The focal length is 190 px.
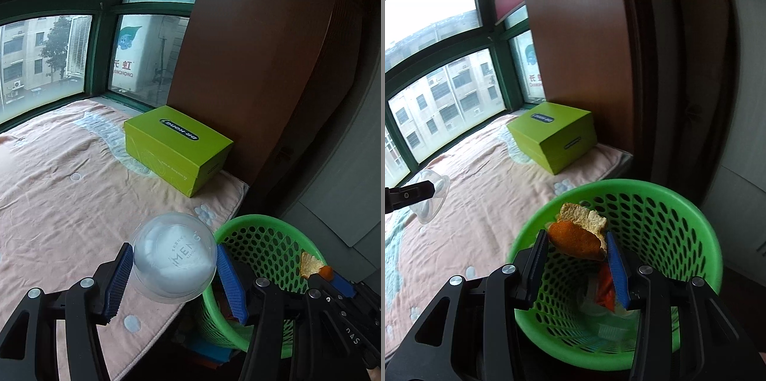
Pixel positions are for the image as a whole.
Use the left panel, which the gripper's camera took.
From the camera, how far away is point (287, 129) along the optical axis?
14.73 inches

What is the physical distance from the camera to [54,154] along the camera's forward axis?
0.372 metres

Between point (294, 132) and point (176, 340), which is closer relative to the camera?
point (176, 340)

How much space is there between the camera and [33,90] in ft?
1.451

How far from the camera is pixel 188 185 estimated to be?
1.212 feet

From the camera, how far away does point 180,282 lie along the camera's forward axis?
0.367 feet

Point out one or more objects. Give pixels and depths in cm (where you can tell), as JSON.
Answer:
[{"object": "clear plastic lid", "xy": [175, 262]}, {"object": "green box", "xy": [177, 148], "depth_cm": 34.8}]

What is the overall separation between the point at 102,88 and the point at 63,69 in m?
0.212

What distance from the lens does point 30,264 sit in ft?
0.637

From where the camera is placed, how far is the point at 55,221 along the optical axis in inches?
10.34

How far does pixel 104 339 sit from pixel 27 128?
0.640 metres

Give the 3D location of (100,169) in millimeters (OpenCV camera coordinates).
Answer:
(-199, -48, 379)

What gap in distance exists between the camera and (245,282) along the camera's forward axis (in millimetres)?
78

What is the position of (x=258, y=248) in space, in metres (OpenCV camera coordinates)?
(0.157, 0.130, 0.398)

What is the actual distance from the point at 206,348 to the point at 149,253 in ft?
1.342

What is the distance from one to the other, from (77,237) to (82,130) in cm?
36.6

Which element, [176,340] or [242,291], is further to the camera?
[176,340]

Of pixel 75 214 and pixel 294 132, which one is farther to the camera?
pixel 294 132
